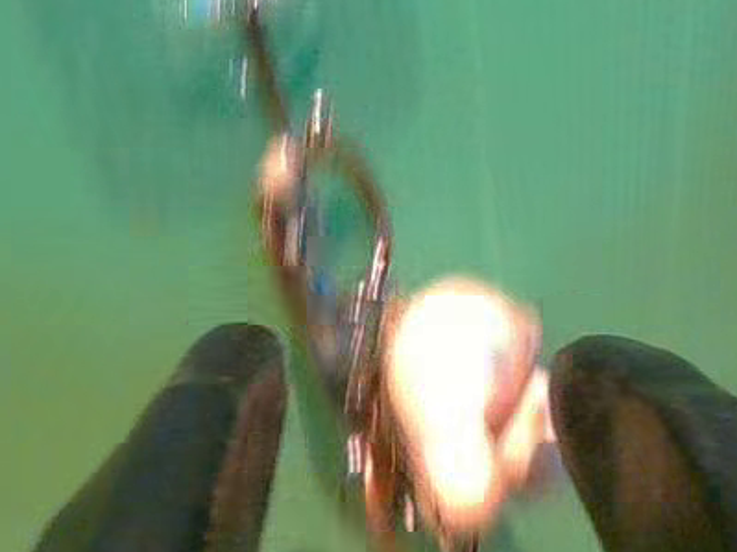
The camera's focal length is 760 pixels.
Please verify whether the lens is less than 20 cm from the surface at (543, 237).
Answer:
yes
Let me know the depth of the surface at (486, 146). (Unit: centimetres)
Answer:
approx. 12.0 cm
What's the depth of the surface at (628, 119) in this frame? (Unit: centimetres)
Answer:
approx. 12.5 cm
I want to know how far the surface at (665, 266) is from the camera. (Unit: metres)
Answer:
approx. 0.137 m
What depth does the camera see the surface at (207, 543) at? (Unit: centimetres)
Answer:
approx. 6.3 cm
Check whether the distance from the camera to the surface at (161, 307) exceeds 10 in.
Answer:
no
